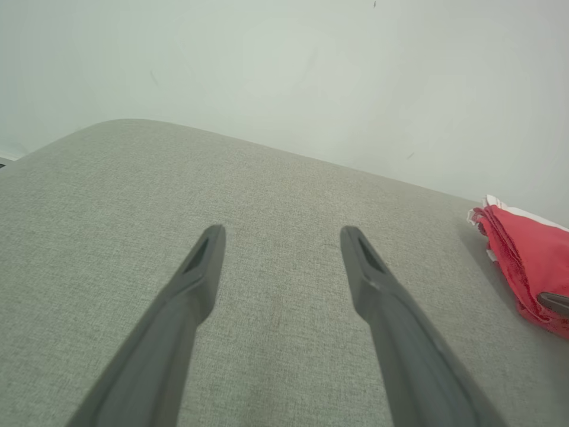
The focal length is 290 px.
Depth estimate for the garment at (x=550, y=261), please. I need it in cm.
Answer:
I'd say 27.8 cm.
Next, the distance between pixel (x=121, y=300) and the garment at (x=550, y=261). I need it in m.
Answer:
They're about 0.382 m apart.
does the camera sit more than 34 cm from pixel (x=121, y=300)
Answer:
No.
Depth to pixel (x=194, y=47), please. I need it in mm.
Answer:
That's 580 mm.
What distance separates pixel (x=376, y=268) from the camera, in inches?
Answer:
I'd say 3.5 in.
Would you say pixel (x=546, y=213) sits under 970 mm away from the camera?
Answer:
Yes.
